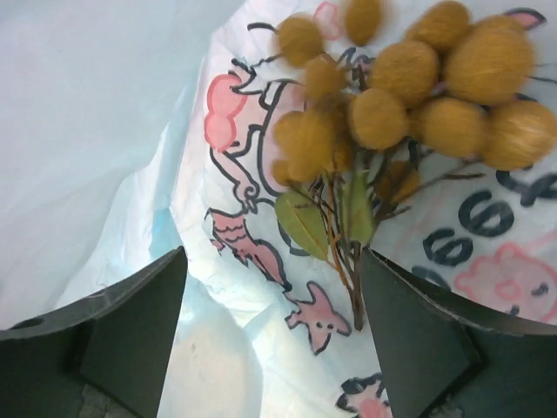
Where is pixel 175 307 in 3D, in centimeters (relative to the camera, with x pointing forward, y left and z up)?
(13.1, 3.9, -3.8)

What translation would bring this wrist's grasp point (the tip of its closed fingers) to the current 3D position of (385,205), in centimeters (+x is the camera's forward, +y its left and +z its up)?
(4.9, -6.5, 2.3)

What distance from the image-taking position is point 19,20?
43.4 cm

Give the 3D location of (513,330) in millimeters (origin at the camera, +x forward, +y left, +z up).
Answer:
(64, -45, -23)

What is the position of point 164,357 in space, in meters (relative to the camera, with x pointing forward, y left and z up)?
(0.118, 0.040, -0.052)

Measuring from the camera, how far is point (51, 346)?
0.199 ft

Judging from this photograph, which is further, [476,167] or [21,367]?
[476,167]

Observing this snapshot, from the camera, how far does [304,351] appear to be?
24.4 cm

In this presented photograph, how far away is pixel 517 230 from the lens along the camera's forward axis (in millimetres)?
153

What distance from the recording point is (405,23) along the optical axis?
7.82 inches

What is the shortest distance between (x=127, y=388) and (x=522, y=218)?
6.64 inches

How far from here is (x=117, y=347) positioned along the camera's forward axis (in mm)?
85

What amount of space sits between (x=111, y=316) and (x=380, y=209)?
0.515 feet

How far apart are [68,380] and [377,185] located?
17.2cm

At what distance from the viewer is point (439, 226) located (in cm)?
17.9

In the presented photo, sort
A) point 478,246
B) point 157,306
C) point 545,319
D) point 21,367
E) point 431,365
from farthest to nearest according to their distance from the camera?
point 478,246 > point 545,319 > point 157,306 > point 431,365 > point 21,367

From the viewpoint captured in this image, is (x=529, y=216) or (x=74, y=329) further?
(x=529, y=216)

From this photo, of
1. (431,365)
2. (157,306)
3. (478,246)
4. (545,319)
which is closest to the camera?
(431,365)

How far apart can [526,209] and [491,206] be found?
1.4 cm

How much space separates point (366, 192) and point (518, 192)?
7.4 cm

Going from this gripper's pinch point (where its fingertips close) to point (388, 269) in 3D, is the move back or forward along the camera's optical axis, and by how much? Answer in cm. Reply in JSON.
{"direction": "back", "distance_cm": 3.4}

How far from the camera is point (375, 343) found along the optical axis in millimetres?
129

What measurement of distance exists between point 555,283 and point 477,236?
0.035m

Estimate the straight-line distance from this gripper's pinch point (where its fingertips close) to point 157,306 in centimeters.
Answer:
5.4

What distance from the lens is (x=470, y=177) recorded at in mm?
165

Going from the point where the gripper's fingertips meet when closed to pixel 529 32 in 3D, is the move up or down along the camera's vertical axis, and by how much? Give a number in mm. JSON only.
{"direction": "up", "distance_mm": 102}

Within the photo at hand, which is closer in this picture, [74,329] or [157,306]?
[74,329]
